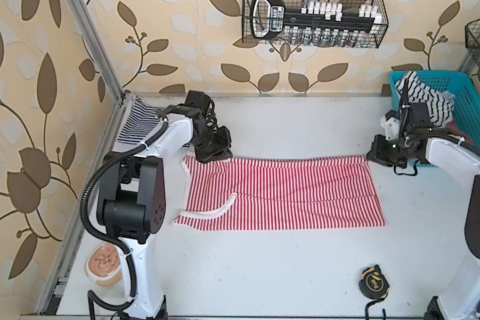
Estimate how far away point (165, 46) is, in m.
1.111
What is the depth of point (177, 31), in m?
1.065
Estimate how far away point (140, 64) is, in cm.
117.0
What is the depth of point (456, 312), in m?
0.620
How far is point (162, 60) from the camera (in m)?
1.144
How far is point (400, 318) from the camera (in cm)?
78.8
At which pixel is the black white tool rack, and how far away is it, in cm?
(312, 22), 85.1 cm
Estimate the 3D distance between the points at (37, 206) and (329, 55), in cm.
92.8
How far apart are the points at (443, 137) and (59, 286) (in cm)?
94.4
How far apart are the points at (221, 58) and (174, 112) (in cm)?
46.7
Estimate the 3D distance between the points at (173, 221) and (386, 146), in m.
0.576
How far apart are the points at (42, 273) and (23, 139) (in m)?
0.344
